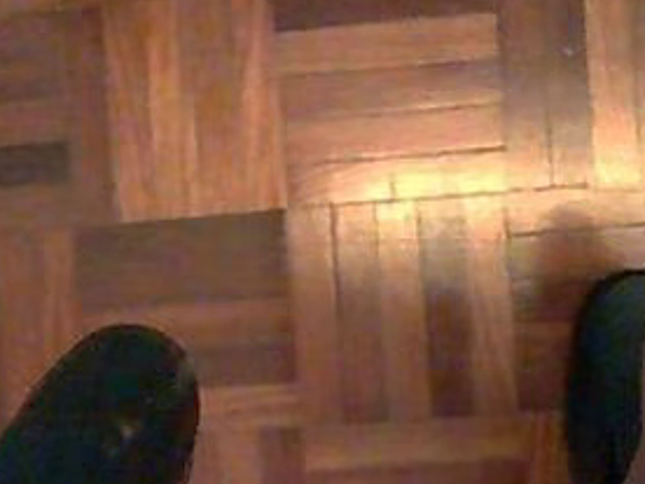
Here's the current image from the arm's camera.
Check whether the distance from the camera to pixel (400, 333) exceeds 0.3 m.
yes
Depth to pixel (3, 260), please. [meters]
0.597
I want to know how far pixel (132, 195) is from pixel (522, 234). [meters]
0.235
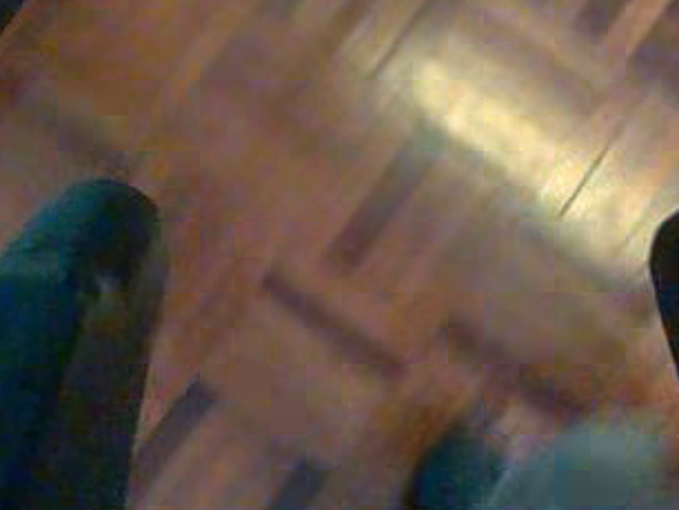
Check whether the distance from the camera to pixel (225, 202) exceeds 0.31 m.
yes
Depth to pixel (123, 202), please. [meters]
0.105
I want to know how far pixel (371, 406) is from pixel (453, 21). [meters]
0.289
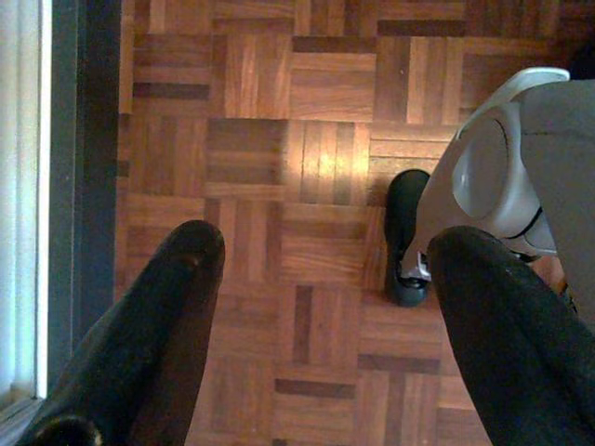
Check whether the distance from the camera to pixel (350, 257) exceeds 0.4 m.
yes
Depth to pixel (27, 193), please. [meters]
0.492
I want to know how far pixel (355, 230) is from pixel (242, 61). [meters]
0.321
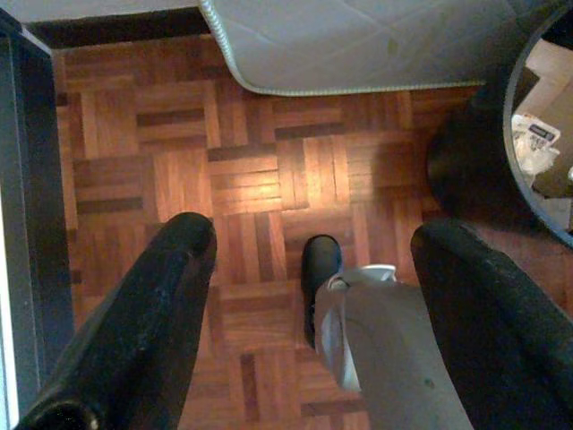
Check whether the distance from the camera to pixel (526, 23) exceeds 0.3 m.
yes
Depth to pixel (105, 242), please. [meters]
0.668
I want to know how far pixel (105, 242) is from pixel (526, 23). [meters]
0.724
